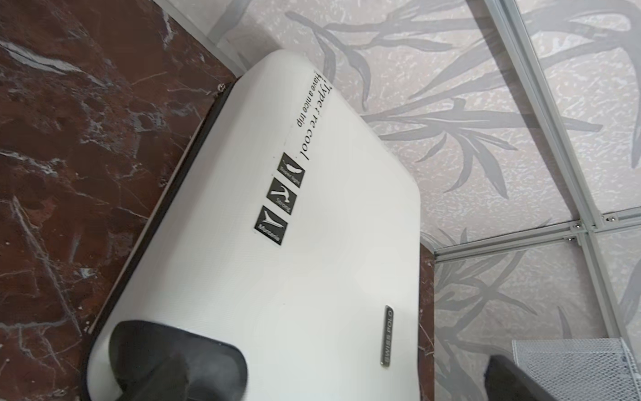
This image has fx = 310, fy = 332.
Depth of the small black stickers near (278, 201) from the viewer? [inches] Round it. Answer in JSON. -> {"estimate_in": 10}
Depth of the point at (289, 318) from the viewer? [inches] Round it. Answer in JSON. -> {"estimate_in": 9}
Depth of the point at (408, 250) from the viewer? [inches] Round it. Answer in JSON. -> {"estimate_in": 15}
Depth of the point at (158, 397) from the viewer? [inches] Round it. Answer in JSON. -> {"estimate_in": 3}
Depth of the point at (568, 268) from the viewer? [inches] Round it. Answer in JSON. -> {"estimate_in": 28}
